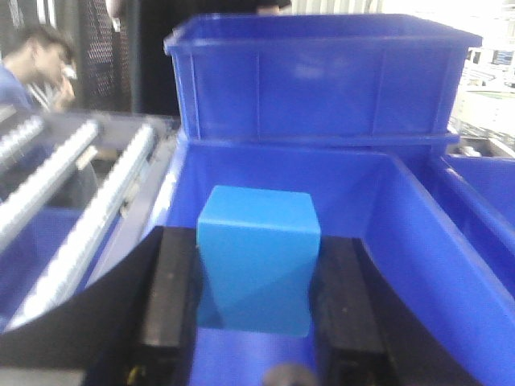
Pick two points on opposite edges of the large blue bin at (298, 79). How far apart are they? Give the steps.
Physical size ≈ 43.0 cm
Edges: (177, 80), (459, 79)
Apparent size = √((459 - 177)² + (80 - 79)²) = 282 px
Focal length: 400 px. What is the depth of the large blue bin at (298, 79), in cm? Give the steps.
Depth = focal length · physical size / apparent size = 400 · 43.0 / 282 = 61.0 cm
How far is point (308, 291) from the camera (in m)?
0.121
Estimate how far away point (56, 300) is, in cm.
56.1
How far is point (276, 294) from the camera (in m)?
0.127
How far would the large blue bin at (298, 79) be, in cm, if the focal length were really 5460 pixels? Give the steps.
Depth = focal length · physical size / apparent size = 5460 · 43.0 / 282 = 832.6 cm
